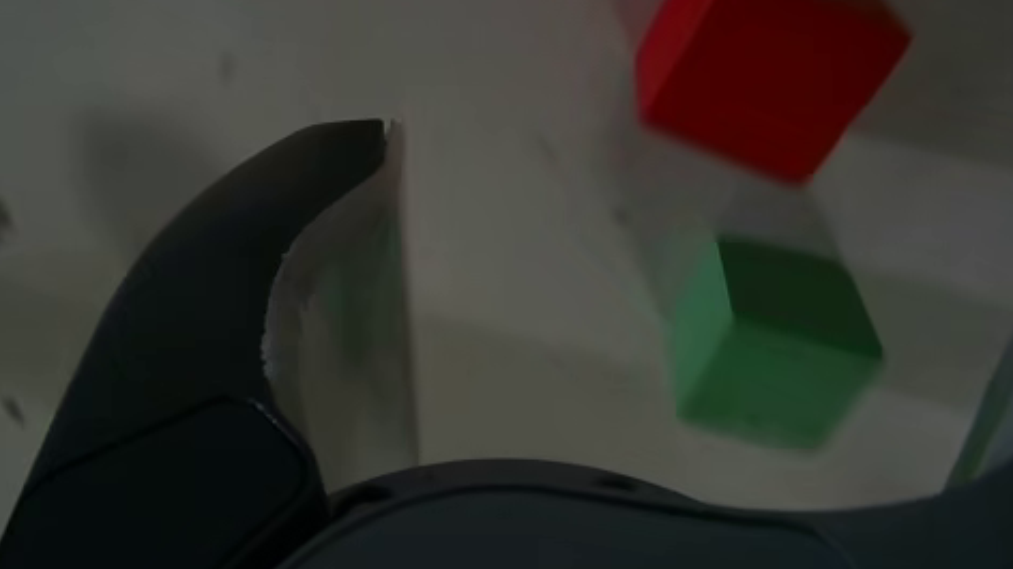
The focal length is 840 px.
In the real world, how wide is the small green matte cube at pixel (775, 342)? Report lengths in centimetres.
Something like 5.5 centimetres.

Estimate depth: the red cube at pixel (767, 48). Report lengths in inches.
I'd say 6.8 inches.

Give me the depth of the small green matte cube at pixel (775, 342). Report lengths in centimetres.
21.1 centimetres or so.

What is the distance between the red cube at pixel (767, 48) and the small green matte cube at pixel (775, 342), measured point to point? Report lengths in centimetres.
8.0 centimetres or so.

